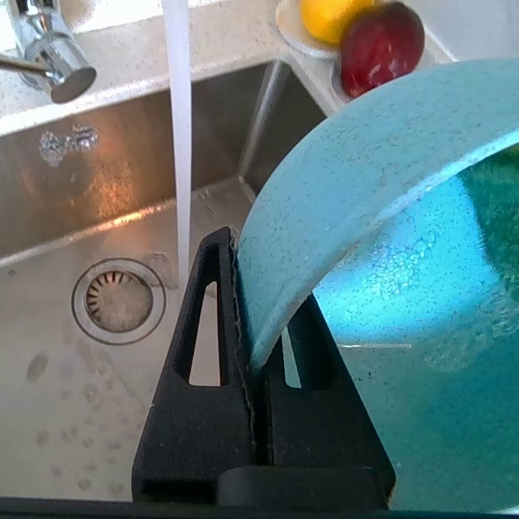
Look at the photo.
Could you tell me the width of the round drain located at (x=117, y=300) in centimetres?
11.6

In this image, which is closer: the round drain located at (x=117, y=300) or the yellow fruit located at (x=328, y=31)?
yellow fruit

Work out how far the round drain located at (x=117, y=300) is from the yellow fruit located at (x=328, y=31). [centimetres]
39.1

